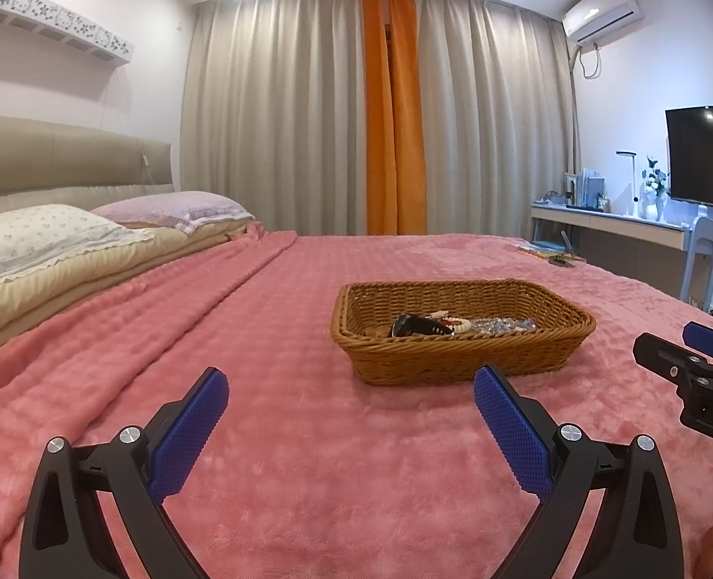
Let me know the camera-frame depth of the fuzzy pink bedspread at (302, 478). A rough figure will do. About 18 cm
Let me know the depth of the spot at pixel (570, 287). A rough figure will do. About 58 cm
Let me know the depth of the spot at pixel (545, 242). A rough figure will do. About 193 cm
